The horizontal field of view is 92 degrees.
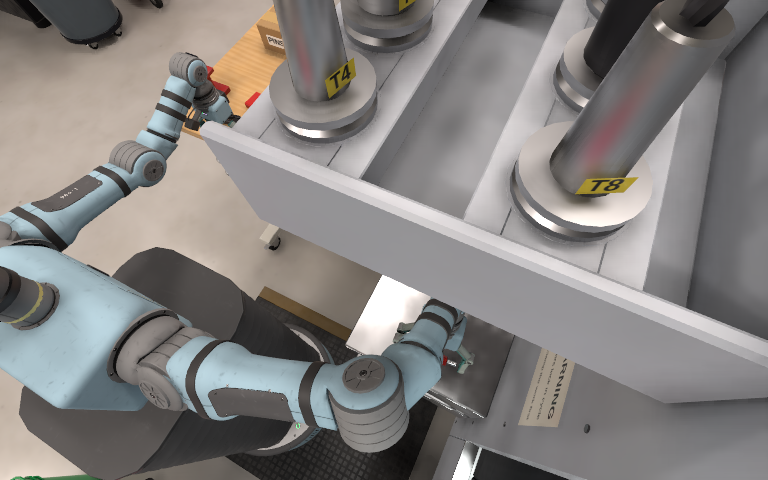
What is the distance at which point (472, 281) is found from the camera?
220 millimetres

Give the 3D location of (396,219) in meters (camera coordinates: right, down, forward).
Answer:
(0.007, -0.011, 0.197)

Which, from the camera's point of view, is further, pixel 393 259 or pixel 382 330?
pixel 382 330

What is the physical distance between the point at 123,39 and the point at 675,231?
12.340 feet

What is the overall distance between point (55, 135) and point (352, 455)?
2.760 m

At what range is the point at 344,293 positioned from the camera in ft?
6.251

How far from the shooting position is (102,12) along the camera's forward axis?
267.9cm

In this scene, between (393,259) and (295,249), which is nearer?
(393,259)

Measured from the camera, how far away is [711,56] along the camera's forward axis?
112 mm

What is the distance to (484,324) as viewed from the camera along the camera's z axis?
0.827m

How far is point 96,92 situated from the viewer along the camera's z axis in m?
2.631

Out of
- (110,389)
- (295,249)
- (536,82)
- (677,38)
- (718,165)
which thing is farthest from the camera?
(295,249)

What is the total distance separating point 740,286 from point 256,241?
2053mm

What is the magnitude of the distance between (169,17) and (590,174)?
3.776 meters

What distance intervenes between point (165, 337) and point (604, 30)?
59.8 cm

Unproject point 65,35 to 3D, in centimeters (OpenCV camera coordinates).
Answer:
(-233.8, -150.1, 272.1)

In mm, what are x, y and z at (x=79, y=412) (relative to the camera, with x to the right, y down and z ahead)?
(-567, 321, 690)

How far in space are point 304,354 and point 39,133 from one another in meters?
2.613

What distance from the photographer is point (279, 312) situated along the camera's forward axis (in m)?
1.867

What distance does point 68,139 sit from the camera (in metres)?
2.448

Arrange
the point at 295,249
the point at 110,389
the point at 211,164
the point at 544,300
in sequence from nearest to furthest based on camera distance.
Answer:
the point at 544,300
the point at 110,389
the point at 295,249
the point at 211,164

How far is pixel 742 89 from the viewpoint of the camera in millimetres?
319
